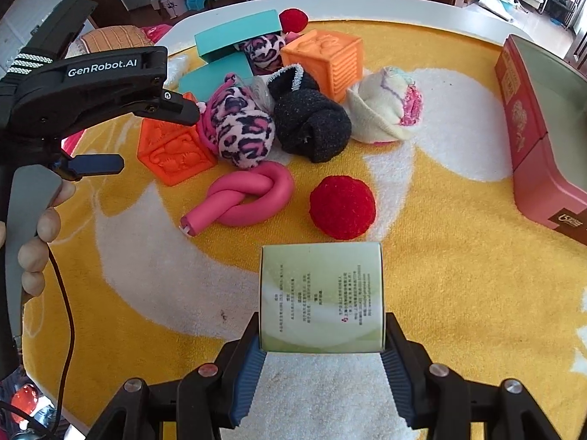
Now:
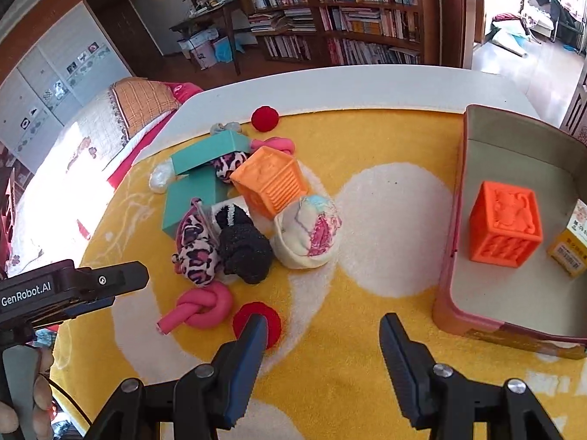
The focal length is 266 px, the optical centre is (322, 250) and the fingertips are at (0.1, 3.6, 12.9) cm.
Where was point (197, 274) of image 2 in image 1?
[253, 144]
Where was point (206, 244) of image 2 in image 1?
[261, 113]
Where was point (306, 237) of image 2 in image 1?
[399, 104]
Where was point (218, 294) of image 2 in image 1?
[273, 175]
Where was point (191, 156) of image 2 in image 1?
[223, 35]
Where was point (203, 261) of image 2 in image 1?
[262, 129]
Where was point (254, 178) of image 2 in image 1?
[315, 51]
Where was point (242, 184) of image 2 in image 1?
[302, 55]
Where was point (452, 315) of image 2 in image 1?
[555, 188]
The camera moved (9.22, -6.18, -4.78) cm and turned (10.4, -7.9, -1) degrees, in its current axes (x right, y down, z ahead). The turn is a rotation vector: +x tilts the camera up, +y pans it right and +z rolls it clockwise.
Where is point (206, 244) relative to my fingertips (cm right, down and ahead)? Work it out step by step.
Same point in image 1: (261, 113)
Lens distortion: significant, but it mostly cancels in the depth
Corrected for the turn = (261, 113) rotated by (-10.4, 7.9, 1) degrees = (303, 171)
Disparity in x = 303 - 206 = 97 px
Pixels from centre = 303 - 322 = -19 px
Depth = (focal length × move right - pixels from centre × move ahead) / disparity = (266 × 9.22 - (-19) × (-4.78)) / 97 = (2452.52 - 90.82) / 97 = 2361.7 / 97 = 24.3 cm
Right of the camera ≈ -11.4 cm
Down from the camera ≈ -0.6 cm
From the fingertips = (right, down, depth) - fingertips = (-11.4, -0.6, 24.3) - (0.1, 3.6, 12.9) = (-11.5, -4.2, 11.4) cm
Is that point where the fingertips would close? no
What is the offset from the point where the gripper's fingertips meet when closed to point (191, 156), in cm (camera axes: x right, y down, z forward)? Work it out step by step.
Same point in image 1: (223, 35)
Lens distortion: significant, but it mostly cancels in the depth
Corrected for the turn = (223, 35) rotated by (-10.4, 7.9, 1) degrees = (274, 110)
Disparity in x = 274 - 191 = 83 px
Pixels from centre = 274 - 322 = -48 px
Depth = (focal length × move right - pixels from centre × move ahead) / disparity = (266 × 9.22 - (-48) × (-4.78)) / 83 = (2452.52 - 229.44) / 83 = 2223.08 / 83 = 26.8 cm
Right of the camera ≈ -15.3 cm
Down from the camera ≈ -11.0 cm
From the fingertips = (right, down, depth) - fingertips = (-15.3, -11.0, 26.8) - (0.1, 3.6, 12.9) = (-15.4, -14.6, 13.9) cm
Is that point where the fingertips would close? no
